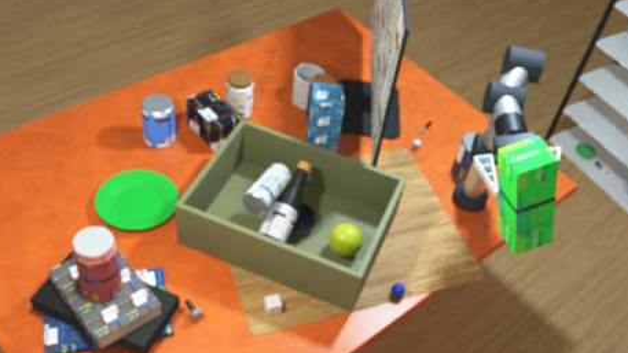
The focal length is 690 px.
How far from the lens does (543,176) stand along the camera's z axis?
1081mm

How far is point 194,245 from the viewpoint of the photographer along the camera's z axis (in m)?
1.450

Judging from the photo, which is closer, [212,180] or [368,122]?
[212,180]

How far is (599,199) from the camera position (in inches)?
102.38

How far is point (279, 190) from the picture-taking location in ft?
4.699

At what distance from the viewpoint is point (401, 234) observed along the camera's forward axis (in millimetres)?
1553

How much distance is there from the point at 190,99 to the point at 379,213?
53.2 cm

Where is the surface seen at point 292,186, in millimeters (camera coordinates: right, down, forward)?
(-46, 21, 1478)

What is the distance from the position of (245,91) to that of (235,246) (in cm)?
46.3

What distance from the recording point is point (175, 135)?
5.500 feet

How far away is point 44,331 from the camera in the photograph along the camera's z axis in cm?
127.5

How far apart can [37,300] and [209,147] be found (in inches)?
22.13

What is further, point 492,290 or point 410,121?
point 492,290

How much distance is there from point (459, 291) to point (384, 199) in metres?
0.805

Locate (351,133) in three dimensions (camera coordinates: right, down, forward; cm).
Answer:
(9.6, -10.9, 176.7)

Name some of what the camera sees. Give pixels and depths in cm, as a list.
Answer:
- can (158, 121): 160.0 cm
- box (210, 118): 163.7 cm
- jar (98, 263): 117.0 cm

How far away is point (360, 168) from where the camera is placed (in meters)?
1.525

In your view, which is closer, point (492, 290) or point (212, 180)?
point (212, 180)
